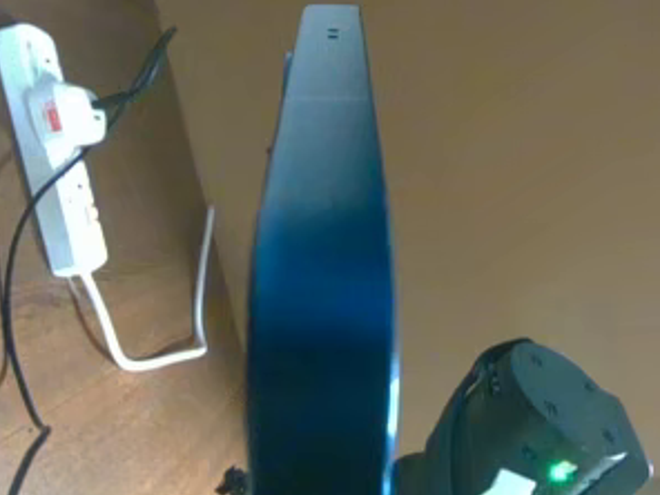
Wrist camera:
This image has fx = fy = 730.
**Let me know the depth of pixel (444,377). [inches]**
36.1 in.

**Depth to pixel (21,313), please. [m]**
0.539 m.

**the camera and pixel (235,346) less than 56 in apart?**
Yes.

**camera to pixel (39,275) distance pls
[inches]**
22.5 in.

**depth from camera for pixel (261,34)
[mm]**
955 mm.

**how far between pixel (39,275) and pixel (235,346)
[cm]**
43.4 cm.

